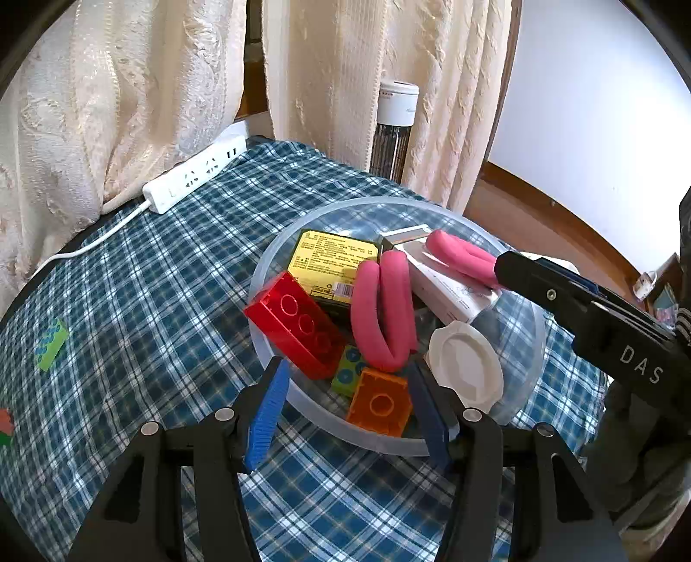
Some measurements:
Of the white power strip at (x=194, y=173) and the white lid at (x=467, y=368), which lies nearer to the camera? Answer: The nearer one is the white lid.
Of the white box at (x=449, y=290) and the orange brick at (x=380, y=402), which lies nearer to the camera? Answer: The nearer one is the orange brick.
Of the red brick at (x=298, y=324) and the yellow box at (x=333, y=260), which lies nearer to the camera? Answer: The nearer one is the red brick.
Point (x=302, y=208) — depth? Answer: Approximately 0.290 m.
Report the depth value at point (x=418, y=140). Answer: Somewhere near 0.712 m.
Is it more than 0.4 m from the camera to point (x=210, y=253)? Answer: No
